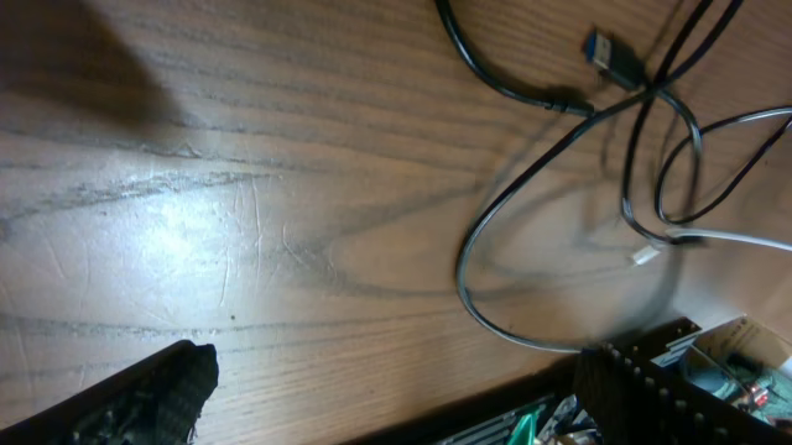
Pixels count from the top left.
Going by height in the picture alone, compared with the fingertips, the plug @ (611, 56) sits higher.
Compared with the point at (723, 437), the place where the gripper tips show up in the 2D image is higher.
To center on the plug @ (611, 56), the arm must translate right.
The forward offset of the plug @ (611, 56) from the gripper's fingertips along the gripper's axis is 0.134 metres.
